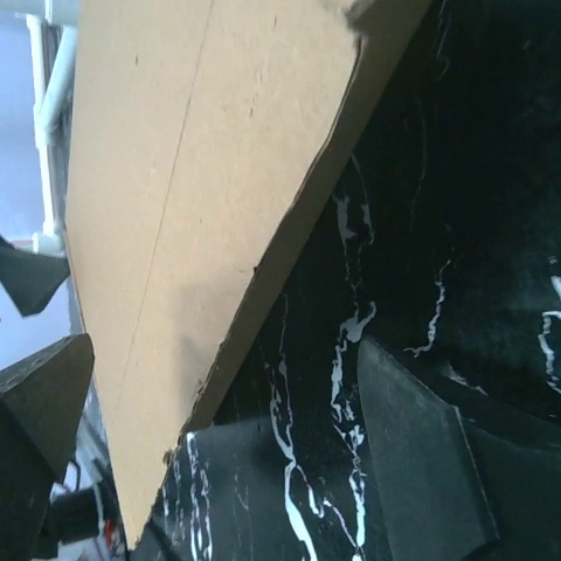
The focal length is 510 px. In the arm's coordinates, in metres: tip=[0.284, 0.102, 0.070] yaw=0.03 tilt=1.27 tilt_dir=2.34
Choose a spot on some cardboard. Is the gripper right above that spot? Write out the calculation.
Cardboard: pixel (227, 87)
Going straight down, the gripper lands at: (220, 345)
Offset right in the image ~ 0.010 m
Offset up in the image ~ 0.071 m
Image right, in the arm's axes = (cos(yaw), sin(yaw)) = (cos(0.03), sin(0.03)) = (1.000, 0.030)
Image up, in the arm's axes = (-sin(yaw), cos(yaw)) = (-0.030, 1.000)
Move = offset right * image right + offset up * image up = 0.010 * (1.000, 0.030) + 0.071 * (-0.030, 1.000) = (0.008, 0.071) m
New position = tip + move = (0.284, 0.102) + (0.008, 0.071) = (0.292, 0.173) m
Distance to move = sqrt(0.008**2 + 0.071**2) = 0.071 m
Lined up (within 0.02 m)? 0.071 >= 0.02, so no
